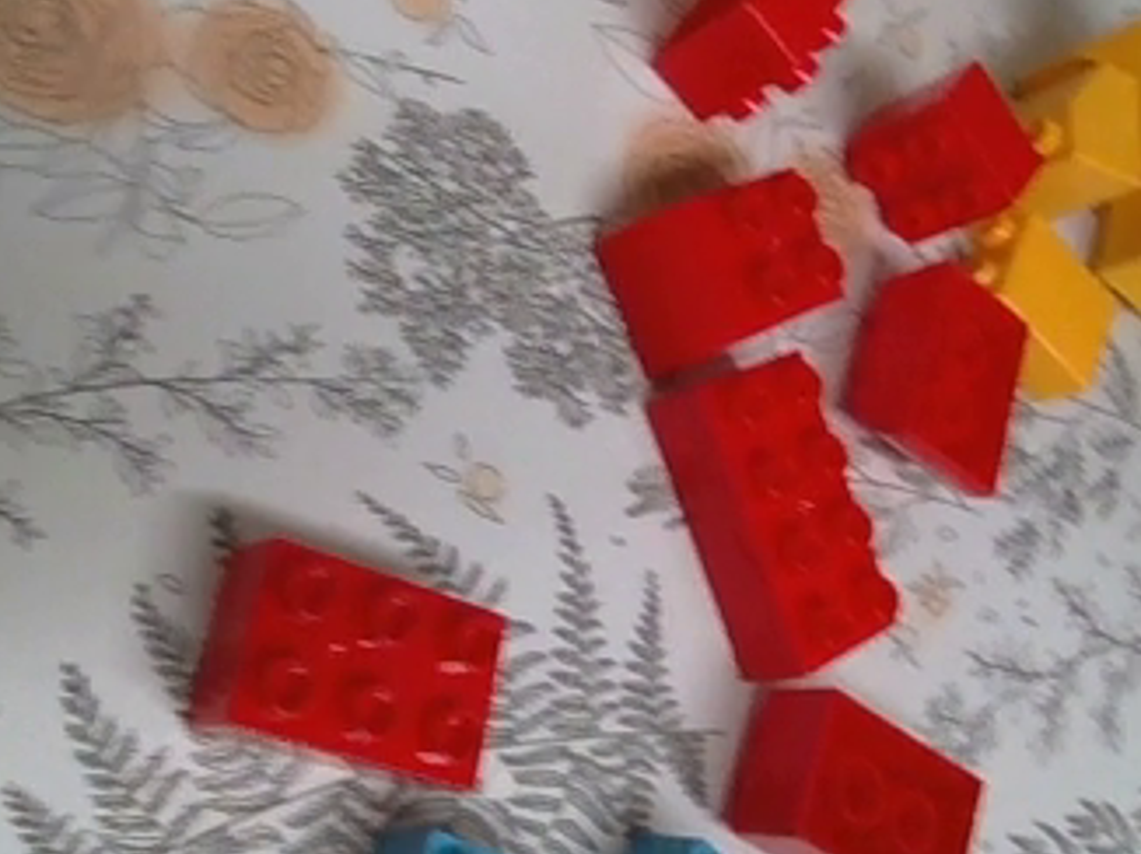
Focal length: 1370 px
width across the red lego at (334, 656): 0.03 m
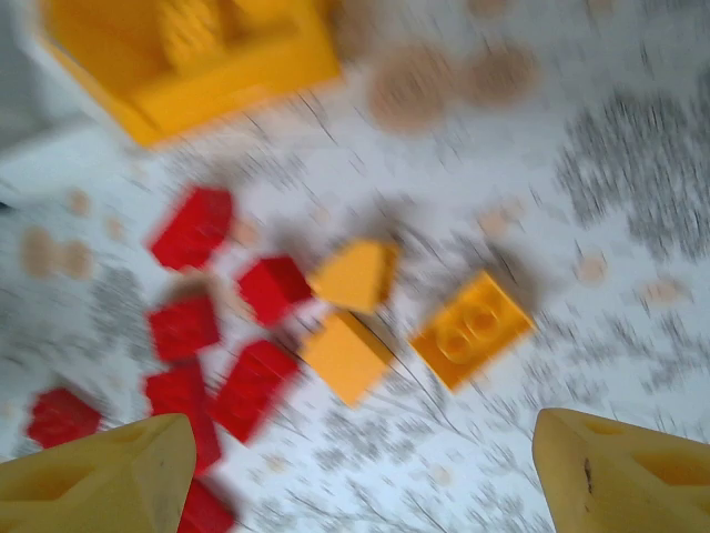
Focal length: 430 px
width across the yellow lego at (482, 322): 0.03 m
